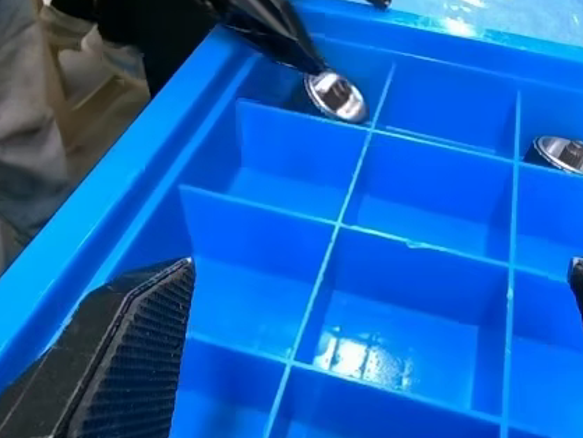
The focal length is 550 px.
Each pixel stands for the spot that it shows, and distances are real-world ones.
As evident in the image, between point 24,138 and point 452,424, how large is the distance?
868 millimetres

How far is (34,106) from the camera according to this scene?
845 mm

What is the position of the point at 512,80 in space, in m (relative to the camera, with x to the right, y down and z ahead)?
(0.092, -0.058, 0.222)

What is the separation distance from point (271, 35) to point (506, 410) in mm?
152

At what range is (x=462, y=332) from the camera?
18.4cm

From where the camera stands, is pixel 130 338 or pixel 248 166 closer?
pixel 130 338

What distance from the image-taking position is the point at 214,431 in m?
0.155

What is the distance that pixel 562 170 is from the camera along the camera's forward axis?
207 millimetres

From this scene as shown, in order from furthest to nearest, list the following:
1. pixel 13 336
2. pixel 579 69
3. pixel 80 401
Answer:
1. pixel 579 69
2. pixel 13 336
3. pixel 80 401

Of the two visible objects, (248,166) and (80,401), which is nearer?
(80,401)

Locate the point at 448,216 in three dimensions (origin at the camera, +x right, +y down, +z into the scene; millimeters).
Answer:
(63, -1, 216)

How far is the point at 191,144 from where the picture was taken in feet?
0.630

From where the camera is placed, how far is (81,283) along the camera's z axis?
0.476ft

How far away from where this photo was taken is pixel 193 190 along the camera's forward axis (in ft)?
0.589

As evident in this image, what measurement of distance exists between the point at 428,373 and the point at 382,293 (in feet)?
0.098

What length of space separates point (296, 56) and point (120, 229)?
103mm

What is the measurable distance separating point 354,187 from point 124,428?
0.445 ft

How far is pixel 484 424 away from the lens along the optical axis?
0.438ft

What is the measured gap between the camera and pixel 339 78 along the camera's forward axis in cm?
23.4

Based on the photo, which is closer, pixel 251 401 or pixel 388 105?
pixel 251 401

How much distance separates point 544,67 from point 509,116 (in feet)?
0.077

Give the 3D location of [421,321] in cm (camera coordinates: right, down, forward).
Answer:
(4.5, 3.5, 18.6)

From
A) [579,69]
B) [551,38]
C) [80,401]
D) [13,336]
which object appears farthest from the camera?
[551,38]
